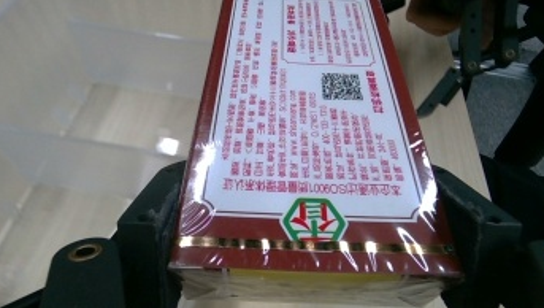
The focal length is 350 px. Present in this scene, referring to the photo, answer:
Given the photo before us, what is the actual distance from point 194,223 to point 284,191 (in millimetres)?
21

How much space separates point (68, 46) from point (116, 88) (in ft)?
0.156

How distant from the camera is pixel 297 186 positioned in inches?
3.03

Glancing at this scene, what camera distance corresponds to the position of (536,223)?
35.1 centimetres

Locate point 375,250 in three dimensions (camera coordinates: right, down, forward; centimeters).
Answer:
(2.1, 1.9, 6.9)

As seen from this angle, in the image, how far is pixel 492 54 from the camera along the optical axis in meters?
0.234

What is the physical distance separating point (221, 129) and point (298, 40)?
0.040 meters

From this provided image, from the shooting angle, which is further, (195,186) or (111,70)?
(111,70)

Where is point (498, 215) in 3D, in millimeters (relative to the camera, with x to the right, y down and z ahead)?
(44, 12, 66)

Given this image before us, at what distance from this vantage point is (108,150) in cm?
19.1

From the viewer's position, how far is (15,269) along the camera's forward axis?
205 millimetres

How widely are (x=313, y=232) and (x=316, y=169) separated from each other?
0.016 m

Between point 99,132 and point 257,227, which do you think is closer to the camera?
point 257,227

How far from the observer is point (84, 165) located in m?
0.210

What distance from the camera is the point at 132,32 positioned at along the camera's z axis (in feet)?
0.818

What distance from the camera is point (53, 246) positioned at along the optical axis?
0.216m

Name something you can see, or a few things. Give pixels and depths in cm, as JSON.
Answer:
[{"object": "box", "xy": [305, 130], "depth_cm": 8.6}, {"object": "container", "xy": [53, 123], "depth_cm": 25.4}]

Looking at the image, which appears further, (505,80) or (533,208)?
(505,80)
